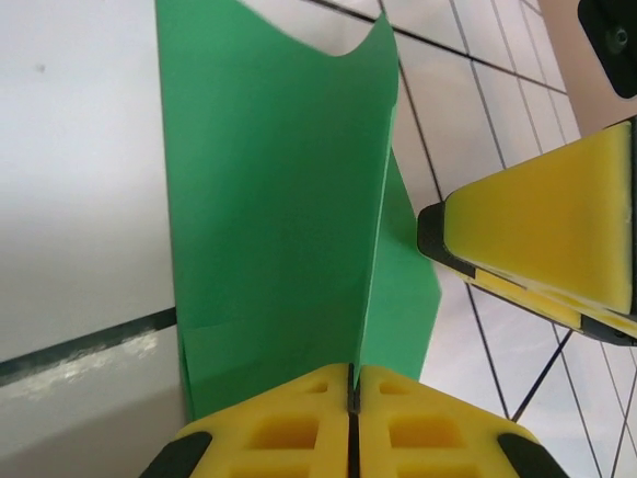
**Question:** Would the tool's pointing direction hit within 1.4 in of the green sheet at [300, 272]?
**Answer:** yes

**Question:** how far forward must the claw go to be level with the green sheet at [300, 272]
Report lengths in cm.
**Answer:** About 4.0 cm.

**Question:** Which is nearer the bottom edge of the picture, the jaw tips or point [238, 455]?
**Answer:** Point [238, 455].

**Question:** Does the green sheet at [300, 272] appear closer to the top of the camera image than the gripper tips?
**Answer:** Yes.

